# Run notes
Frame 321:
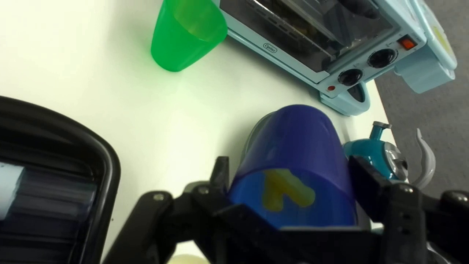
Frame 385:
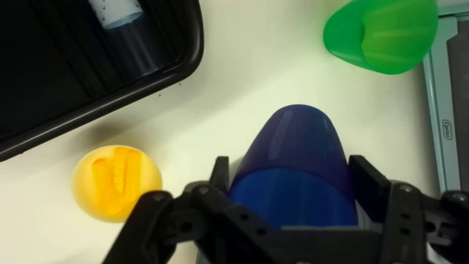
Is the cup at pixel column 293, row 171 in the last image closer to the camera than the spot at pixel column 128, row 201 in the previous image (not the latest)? Yep.
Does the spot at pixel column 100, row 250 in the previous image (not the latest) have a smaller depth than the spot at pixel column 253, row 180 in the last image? Nope.
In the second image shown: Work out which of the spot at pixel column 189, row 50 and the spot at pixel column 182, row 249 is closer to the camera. The spot at pixel column 189, row 50.
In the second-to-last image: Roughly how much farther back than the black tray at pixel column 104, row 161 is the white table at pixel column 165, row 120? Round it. Roughly 0.07 m.
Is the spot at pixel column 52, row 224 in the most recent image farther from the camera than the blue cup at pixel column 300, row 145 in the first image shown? Yep.
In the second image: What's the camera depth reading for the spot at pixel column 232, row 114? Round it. Roughly 0.31 m.
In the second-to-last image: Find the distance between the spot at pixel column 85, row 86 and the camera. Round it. Roughly 0.27 m.
